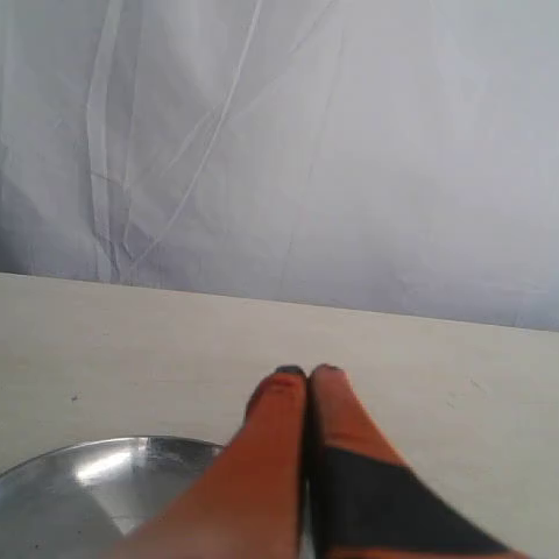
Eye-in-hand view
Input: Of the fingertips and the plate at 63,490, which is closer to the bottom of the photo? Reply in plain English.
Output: The plate at 63,490 is nearer the bottom of the photo than the fingertips.
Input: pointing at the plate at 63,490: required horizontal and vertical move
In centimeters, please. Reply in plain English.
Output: 13.3 centimetres to the left and 16.0 centimetres down in the tool frame.
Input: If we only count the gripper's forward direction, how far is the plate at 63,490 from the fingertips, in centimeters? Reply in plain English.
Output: About 14.9 centimetres.
